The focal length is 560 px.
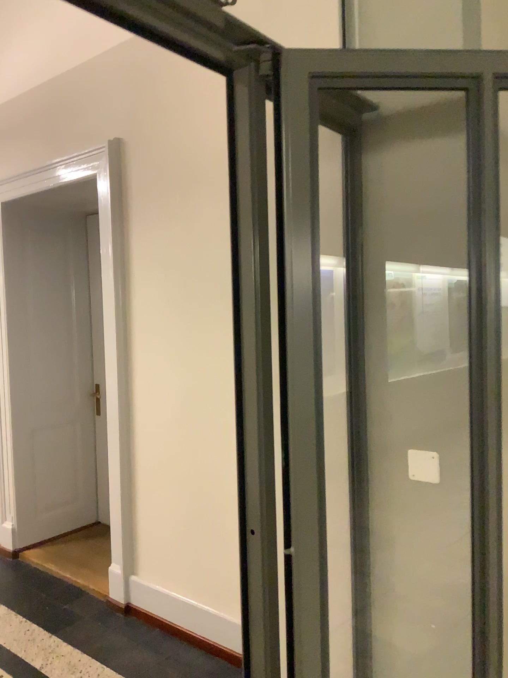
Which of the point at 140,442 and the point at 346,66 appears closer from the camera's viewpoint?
the point at 346,66

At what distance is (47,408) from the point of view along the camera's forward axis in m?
3.95

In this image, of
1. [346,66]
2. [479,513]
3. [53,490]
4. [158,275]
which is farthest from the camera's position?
[53,490]

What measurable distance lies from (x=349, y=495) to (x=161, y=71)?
235 centimetres

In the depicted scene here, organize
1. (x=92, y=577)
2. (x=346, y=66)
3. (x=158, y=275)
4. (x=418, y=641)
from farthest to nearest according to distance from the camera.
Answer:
(x=92, y=577) → (x=158, y=275) → (x=418, y=641) → (x=346, y=66)

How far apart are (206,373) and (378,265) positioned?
1619mm

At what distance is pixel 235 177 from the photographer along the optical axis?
1.20 meters

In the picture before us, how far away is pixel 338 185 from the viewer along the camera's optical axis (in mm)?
1138

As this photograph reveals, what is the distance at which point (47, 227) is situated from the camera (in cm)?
397

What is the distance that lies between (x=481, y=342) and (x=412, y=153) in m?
0.60

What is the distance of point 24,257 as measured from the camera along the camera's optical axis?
3.78 m

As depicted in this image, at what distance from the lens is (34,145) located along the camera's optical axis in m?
3.51

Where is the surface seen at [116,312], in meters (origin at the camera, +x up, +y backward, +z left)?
(0.10, -3.01, 0.73)

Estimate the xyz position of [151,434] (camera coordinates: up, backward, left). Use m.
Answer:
(-0.53, -2.92, 0.53)

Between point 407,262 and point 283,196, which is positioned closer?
point 283,196

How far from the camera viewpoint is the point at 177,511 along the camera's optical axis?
2.82m

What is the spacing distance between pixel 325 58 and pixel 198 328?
1.72 m

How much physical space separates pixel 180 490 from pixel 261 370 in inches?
70.0

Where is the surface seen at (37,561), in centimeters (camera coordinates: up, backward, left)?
(-148, -361, 139)

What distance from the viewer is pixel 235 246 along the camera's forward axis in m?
1.24

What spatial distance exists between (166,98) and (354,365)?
6.84 feet

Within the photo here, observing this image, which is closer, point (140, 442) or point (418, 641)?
point (418, 641)

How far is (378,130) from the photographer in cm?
117
